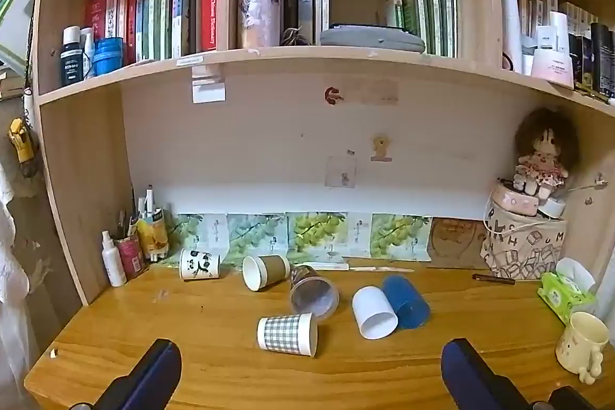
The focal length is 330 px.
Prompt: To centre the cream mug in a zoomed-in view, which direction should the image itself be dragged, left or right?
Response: left

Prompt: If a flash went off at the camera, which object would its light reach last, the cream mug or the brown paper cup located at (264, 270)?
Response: the brown paper cup

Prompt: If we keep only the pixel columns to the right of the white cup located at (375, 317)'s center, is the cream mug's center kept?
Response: yes

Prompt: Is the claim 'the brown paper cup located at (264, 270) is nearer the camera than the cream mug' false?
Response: yes

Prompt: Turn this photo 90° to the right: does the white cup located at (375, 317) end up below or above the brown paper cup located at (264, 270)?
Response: below

